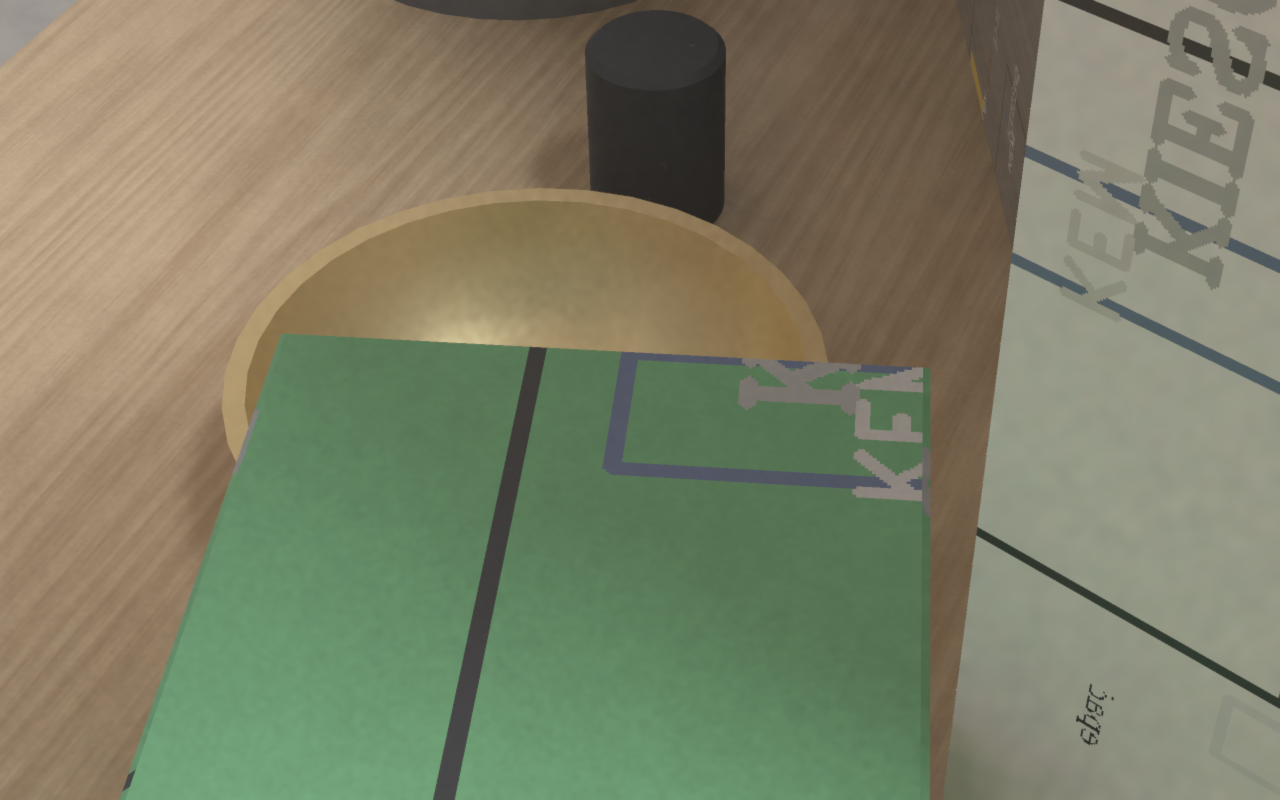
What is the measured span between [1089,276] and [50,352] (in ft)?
0.732

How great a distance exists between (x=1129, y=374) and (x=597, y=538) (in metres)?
0.061

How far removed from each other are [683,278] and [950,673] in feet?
0.235

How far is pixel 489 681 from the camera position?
0.578ft

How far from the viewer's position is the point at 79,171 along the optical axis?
361 mm

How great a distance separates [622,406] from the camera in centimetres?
20.1

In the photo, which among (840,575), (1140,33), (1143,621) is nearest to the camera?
(1140,33)

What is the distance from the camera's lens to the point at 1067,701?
16.3 centimetres

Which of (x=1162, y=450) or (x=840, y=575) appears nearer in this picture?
(x=1162, y=450)

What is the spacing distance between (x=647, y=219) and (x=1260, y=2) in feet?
0.637

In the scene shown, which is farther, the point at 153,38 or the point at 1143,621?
the point at 153,38

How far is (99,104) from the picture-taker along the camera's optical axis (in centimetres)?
37.6

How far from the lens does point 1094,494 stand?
149 millimetres

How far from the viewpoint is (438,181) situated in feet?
1.171

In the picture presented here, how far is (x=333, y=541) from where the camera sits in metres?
0.188

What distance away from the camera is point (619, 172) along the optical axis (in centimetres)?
33.5

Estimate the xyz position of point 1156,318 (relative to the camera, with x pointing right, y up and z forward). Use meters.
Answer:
(0.033, 0.005, 0.136)

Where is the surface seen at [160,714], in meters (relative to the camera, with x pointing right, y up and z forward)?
(-0.039, -0.026, 0.174)

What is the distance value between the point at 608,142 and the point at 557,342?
0.036 m

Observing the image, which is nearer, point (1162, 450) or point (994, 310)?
point (1162, 450)

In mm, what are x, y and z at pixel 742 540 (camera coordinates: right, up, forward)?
(9, -12, 188)

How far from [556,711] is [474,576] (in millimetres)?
17

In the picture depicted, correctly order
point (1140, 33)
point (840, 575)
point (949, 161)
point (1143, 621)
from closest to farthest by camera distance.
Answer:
point (1140, 33) → point (1143, 621) → point (840, 575) → point (949, 161)
